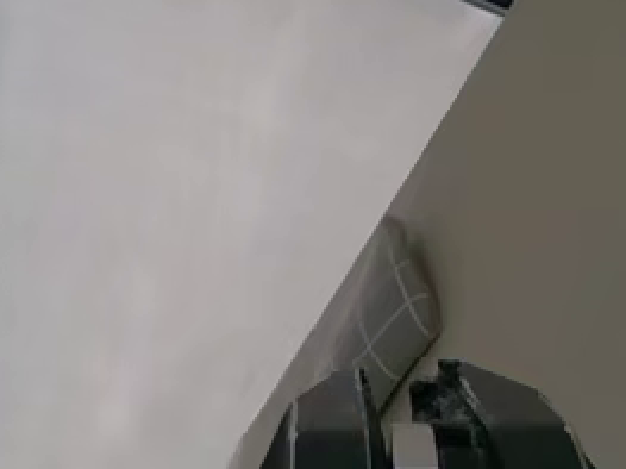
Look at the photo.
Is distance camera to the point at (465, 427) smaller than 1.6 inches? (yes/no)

No.

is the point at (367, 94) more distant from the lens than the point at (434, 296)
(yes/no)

Yes.

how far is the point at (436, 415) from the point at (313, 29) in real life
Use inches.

31.8

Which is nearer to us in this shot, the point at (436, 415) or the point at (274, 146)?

point at (436, 415)

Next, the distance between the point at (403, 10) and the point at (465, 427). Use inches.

31.4

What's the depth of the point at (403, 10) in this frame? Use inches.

33.2

